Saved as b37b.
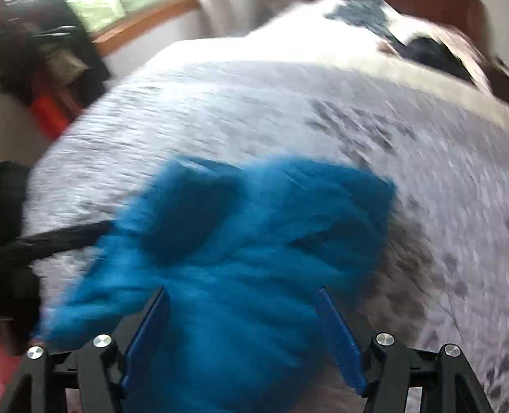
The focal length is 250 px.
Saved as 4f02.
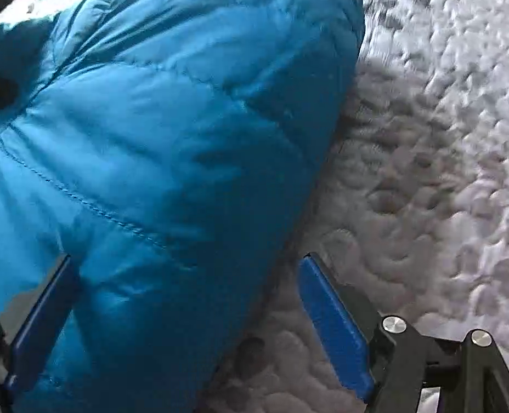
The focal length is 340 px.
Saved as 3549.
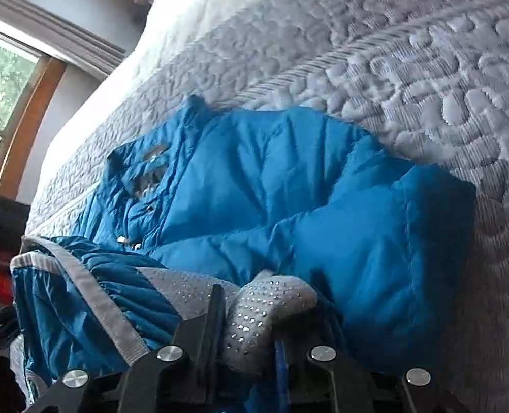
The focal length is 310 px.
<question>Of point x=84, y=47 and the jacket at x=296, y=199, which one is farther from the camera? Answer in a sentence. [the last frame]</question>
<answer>Given the jacket at x=296, y=199 and point x=84, y=47, the farther one from the lens is point x=84, y=47.</answer>
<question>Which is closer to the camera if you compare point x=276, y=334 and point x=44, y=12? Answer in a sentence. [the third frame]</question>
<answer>Looking at point x=276, y=334 and point x=44, y=12, what sits nearer the lens is point x=276, y=334.</answer>
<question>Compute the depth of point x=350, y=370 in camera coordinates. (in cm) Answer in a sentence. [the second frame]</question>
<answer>Measured from the camera, point x=350, y=370 is 7.8 cm away.</answer>
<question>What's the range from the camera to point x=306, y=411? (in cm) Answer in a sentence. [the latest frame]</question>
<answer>In camera coordinates, point x=306, y=411 has a depth of 6.4 cm.</answer>
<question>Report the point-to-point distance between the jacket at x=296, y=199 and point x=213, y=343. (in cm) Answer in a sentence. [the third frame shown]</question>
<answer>Taking depth into account, the jacket at x=296, y=199 and point x=213, y=343 are 10.6 cm apart.</answer>
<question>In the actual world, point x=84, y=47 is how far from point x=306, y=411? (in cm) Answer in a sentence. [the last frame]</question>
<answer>Measured point to point, point x=84, y=47 and point x=306, y=411 are 238.2 cm apart.</answer>
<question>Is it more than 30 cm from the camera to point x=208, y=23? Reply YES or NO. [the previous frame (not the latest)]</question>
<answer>NO</answer>
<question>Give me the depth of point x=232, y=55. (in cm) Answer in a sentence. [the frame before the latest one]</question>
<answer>Point x=232, y=55 sits 14.1 cm from the camera.</answer>
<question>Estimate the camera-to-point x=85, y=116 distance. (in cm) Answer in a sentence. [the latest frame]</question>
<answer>The distance from the camera to point x=85, y=116 is 65.9 cm.</answer>
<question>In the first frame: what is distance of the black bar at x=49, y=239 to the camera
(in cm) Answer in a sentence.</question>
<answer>The camera sees the black bar at x=49, y=239 at a depth of 26.7 cm.</answer>
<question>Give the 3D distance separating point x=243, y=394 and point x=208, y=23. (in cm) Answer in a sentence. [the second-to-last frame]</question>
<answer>In the real scene, point x=243, y=394 and point x=208, y=23 are separated by 20.3 cm, point to point.</answer>
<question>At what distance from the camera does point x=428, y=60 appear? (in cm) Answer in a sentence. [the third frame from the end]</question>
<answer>The estimated depth of point x=428, y=60 from the camera is 53.9 cm.</answer>
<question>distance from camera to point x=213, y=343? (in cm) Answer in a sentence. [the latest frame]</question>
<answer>Seen from the camera, point x=213, y=343 lies at a depth of 8.4 cm.</answer>
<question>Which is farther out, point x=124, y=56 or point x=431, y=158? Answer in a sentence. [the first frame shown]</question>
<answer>Between point x=124, y=56 and point x=431, y=158, the one lying at greater depth is point x=124, y=56.</answer>
